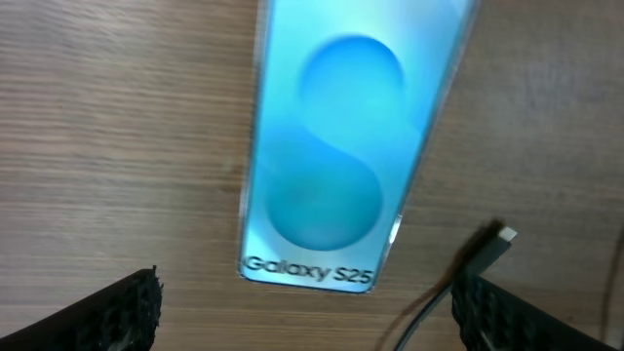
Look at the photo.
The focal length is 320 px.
the phone at (x=358, y=55) left/right of gripper: right
forward distance from the fingertips along the tool axis to the phone at (x=358, y=55) (millimeters): 49
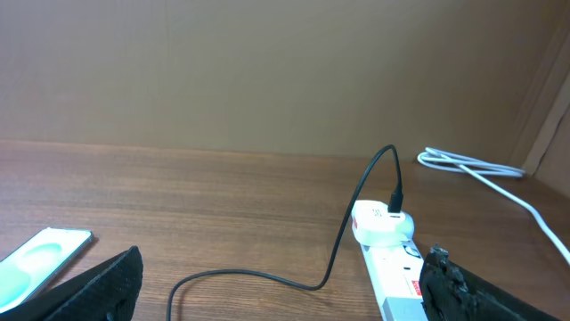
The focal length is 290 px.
the phone at (x=34, y=263) left/right of gripper: left
forward distance from the fingertips along the tool axis to the phone at (x=34, y=263) (millimeters): 165
